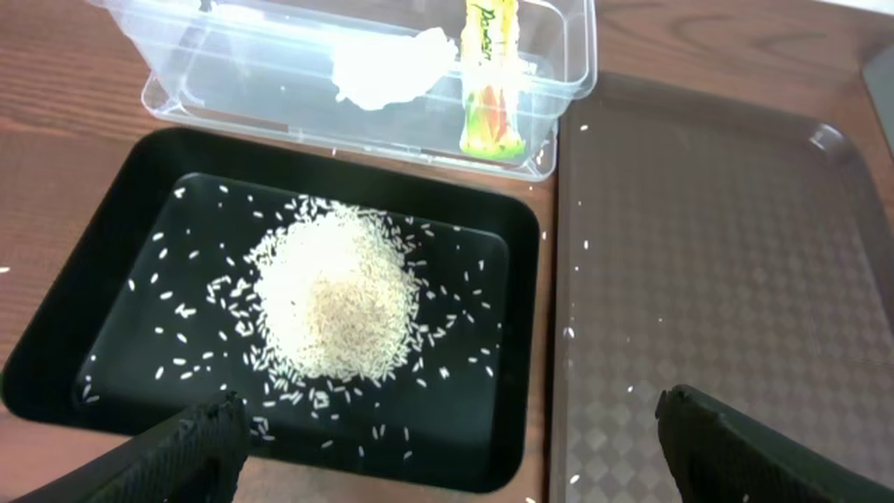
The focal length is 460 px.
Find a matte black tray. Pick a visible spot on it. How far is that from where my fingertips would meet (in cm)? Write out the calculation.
Where the fingertips would meet: at (446, 413), depth ≈ 9.5 cm
Matte black tray: at (98, 319), depth ≈ 27.5 cm
Forward = object depth - fingertip depth = 27.5 - 9.5 = 18.0 cm
Right of the fingertips ≈ -21.5 cm
Down from the fingertips ≈ 0.7 cm
Straight-line distance = √(forward² + right² + down²) = √(18.0² + (-21.5)² + 0.7²) = 28.0 cm
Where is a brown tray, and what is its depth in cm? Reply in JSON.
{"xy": [724, 278], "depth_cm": 36.0}
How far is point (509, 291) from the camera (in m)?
0.33
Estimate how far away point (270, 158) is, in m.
0.31
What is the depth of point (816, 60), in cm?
50.4
